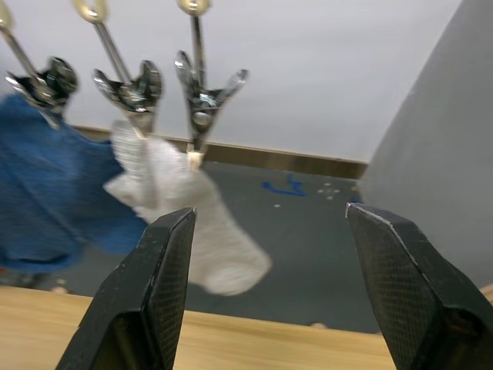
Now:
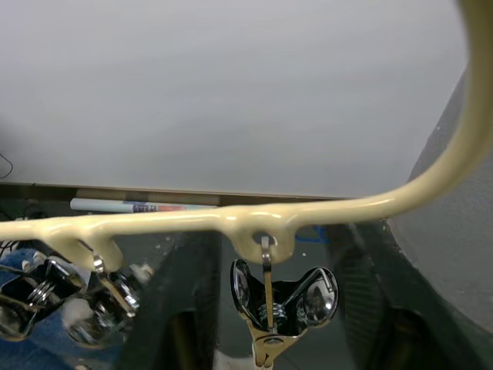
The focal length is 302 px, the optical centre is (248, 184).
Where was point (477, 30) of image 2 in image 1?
out of view
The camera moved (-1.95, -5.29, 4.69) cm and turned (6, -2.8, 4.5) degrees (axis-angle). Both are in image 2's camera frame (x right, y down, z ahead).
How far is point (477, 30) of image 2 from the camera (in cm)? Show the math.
Same point in image 1: out of view, so can't triangulate
Estimated depth: about 8.1 cm
